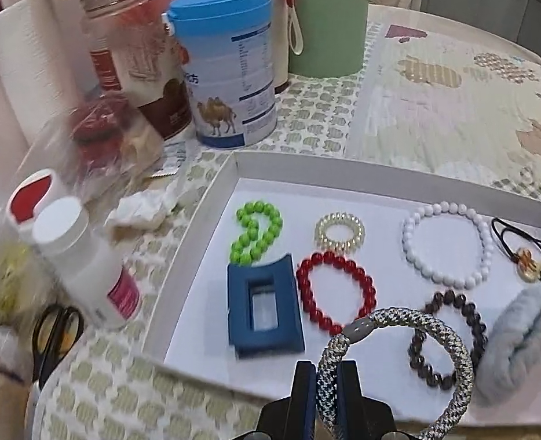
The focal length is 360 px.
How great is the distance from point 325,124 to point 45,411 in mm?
405

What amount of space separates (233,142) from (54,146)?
0.196m

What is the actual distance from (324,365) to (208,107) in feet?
1.018

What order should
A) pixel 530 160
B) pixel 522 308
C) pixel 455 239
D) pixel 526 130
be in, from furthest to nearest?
pixel 526 130
pixel 530 160
pixel 455 239
pixel 522 308

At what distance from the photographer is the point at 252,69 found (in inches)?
13.38

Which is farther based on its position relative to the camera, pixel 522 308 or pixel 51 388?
pixel 51 388

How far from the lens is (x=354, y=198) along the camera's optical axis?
0.326 m

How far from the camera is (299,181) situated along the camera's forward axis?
344 mm

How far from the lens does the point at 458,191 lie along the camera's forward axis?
298 millimetres

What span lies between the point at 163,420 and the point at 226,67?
12.15 inches

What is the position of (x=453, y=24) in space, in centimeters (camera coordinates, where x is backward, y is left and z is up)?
(-73.2, -43.4, 52.9)

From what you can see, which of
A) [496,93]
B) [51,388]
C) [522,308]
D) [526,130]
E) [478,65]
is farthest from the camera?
[478,65]

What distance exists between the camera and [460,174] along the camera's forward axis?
34.4cm

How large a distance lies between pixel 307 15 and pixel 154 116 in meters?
0.241

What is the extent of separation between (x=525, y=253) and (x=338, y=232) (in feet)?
0.572

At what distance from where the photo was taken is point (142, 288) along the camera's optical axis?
285 mm

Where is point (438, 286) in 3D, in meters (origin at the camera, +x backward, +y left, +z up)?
(-0.256, -0.133, -0.050)

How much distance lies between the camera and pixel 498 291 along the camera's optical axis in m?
0.245

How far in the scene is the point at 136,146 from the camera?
348 mm

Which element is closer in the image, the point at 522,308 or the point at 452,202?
the point at 522,308

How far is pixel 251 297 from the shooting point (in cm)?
26.1

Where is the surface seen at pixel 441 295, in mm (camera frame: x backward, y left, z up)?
(-243, -129, -55)
